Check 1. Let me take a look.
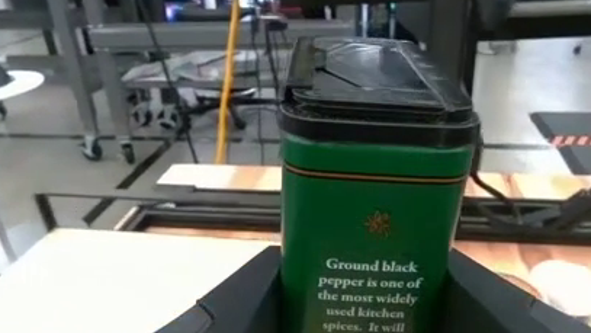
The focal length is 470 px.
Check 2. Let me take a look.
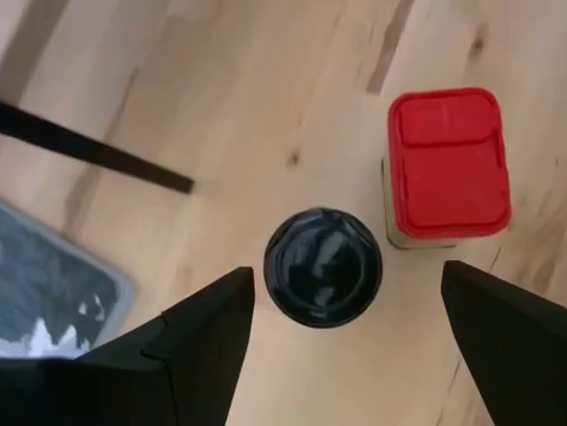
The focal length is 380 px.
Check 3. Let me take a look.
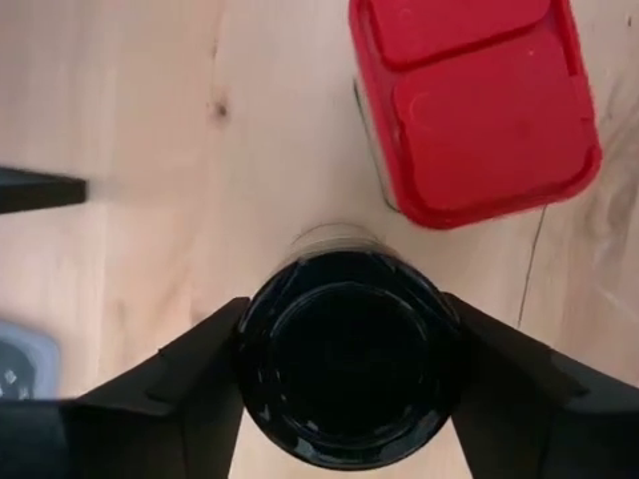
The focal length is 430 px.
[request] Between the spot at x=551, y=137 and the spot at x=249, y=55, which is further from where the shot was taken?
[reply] The spot at x=249, y=55.
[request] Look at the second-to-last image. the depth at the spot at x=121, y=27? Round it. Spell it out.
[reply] Thirty centimetres.
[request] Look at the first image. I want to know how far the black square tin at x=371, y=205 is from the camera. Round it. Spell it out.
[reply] Seven centimetres.
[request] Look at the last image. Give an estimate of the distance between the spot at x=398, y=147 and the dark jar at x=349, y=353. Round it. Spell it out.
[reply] Five centimetres.
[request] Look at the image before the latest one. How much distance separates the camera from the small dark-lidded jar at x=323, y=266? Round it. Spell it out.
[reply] Fourteen centimetres.
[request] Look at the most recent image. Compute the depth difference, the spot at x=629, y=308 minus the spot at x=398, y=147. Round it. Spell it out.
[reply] Eight centimetres.
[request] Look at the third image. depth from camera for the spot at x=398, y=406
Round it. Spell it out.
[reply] Eight centimetres.
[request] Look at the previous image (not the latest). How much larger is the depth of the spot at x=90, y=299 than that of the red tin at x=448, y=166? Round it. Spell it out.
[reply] Ten centimetres.
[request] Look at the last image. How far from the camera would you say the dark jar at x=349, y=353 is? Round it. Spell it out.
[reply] Eight centimetres.
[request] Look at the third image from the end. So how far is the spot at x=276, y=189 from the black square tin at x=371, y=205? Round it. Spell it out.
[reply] Sixty-one centimetres.
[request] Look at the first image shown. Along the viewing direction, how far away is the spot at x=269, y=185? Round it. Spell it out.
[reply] Seventy centimetres.
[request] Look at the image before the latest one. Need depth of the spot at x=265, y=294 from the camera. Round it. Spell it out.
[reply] Twenty-five centimetres.
